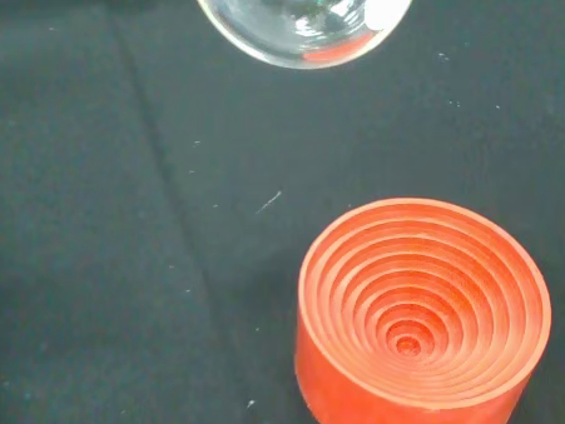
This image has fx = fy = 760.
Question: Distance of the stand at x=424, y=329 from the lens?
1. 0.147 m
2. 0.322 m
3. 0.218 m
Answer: 2.

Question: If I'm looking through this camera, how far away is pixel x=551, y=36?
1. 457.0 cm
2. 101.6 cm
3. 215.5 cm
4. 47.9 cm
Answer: 4.

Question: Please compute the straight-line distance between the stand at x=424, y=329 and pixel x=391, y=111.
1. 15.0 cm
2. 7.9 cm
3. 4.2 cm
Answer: 1.

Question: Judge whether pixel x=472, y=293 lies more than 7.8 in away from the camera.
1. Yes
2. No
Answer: 1.

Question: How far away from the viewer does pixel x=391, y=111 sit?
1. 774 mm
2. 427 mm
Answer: 2.

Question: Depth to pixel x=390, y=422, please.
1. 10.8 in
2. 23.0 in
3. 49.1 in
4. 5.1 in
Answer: 1.

